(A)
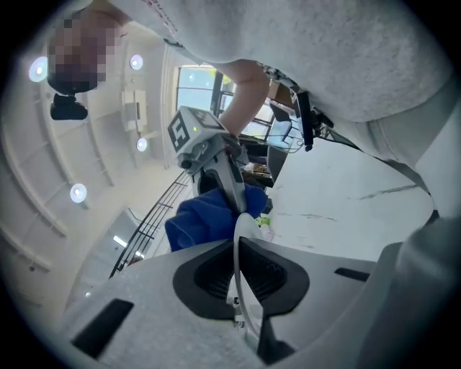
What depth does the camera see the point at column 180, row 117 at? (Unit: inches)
5.5 inches
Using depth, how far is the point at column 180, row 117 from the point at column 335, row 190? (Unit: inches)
18.9 inches
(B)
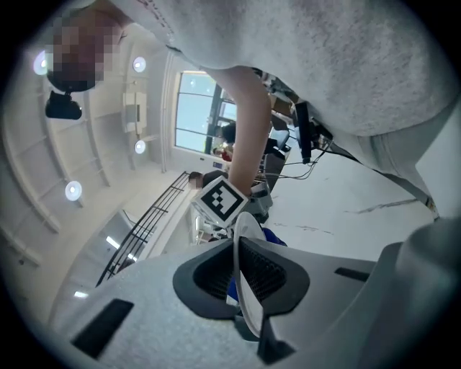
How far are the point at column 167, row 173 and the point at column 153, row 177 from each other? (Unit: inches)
30.1 inches
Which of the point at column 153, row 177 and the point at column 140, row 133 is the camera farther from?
The point at column 153, row 177
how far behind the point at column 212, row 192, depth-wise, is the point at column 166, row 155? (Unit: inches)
188.6 inches
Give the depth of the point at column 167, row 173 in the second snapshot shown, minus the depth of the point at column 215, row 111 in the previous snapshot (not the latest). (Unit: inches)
29.1 inches
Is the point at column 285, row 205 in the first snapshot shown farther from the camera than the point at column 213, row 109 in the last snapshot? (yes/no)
No
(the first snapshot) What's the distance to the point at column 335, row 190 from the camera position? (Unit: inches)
11.8 inches
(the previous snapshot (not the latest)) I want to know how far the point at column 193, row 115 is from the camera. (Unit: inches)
5.4 inches
